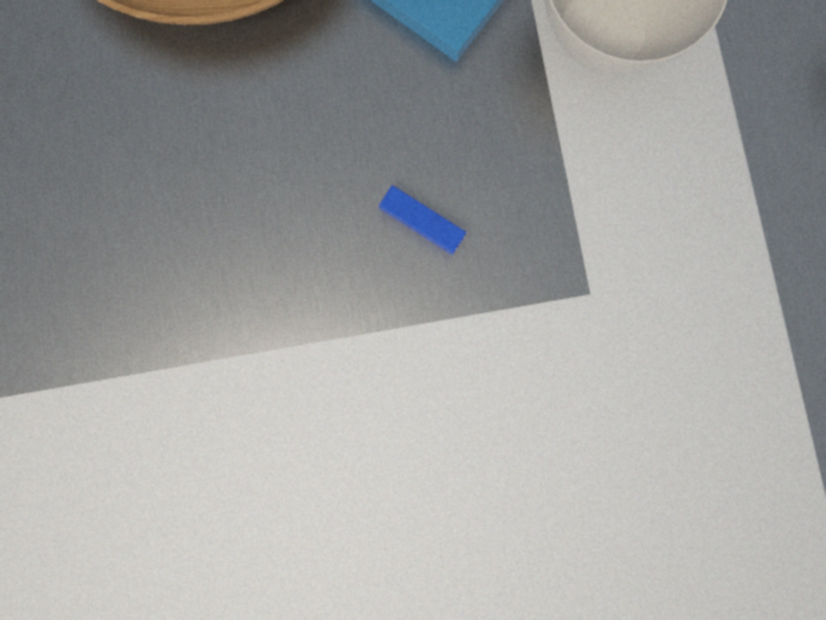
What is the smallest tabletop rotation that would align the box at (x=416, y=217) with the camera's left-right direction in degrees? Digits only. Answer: 33
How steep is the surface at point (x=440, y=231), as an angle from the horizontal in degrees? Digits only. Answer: 1
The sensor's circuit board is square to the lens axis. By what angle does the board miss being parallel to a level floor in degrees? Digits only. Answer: 5
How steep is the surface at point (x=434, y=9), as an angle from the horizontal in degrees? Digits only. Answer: 0
